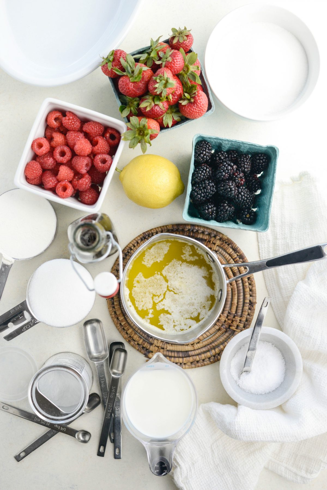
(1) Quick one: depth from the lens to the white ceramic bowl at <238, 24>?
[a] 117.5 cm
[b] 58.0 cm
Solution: b
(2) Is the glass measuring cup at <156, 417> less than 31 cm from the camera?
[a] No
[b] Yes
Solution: a
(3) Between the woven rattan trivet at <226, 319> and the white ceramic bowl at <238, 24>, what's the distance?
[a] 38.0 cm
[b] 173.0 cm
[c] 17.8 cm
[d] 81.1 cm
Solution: a
